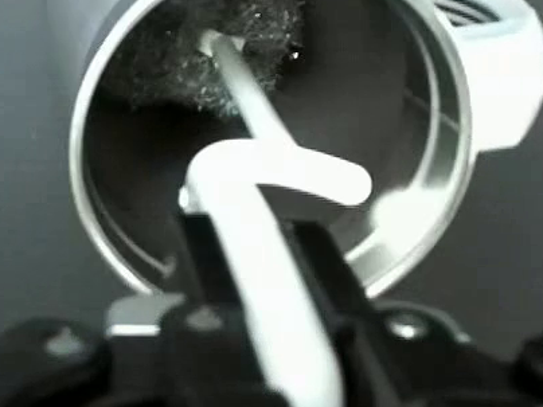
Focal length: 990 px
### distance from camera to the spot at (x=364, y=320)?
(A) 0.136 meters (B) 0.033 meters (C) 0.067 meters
A

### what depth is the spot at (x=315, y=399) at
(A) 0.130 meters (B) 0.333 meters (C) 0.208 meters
A

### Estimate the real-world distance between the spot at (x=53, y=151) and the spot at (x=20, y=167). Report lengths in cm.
1.7 centimeters

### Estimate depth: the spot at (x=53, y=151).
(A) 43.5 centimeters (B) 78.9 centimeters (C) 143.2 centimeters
A

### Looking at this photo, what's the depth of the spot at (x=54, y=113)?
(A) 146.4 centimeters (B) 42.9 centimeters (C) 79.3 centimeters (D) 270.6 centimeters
B

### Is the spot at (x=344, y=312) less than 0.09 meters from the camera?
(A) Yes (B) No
B

